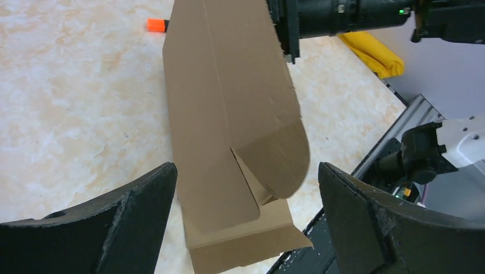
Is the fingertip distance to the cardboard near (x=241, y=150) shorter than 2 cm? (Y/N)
N.
